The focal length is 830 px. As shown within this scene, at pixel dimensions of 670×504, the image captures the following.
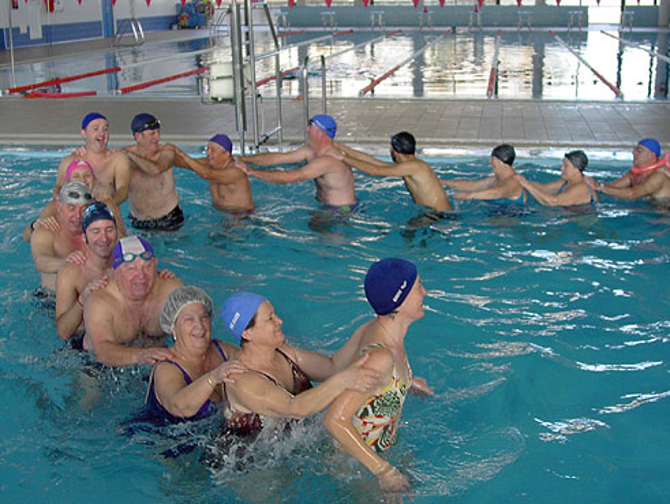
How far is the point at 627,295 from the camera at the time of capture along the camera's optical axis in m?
5.84

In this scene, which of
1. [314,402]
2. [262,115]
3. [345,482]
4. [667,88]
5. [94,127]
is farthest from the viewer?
[667,88]

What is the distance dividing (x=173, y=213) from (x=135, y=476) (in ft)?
12.3

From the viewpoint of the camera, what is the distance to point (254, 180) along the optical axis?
8874mm

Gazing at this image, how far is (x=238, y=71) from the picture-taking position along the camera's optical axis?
894 centimetres

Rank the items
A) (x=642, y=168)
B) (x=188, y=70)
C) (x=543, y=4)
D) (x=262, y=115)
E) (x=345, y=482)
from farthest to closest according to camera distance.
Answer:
(x=543, y=4), (x=188, y=70), (x=262, y=115), (x=642, y=168), (x=345, y=482)

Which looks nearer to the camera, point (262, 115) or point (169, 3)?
point (262, 115)

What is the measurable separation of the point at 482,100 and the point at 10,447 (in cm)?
1036

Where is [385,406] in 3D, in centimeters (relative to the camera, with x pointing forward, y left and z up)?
(322, -20, -60)

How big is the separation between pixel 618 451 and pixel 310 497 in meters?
1.55

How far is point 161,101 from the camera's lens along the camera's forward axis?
44.0 ft

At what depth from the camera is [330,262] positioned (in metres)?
6.66

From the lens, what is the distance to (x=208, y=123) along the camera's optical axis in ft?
37.5

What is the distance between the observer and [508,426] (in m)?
4.23

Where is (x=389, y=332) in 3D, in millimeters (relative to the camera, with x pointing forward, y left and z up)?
(3168, -210, -309)

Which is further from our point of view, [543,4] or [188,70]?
[543,4]

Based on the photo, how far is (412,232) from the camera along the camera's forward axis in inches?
282

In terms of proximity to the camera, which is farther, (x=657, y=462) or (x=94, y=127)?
(x=94, y=127)

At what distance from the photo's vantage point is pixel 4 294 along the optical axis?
6.08 meters

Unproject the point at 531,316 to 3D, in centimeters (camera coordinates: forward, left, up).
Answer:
(557, -133, -44)

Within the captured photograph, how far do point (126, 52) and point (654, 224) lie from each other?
2083 cm

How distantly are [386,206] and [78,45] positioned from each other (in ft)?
74.0

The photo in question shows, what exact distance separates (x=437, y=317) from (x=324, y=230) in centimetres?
200
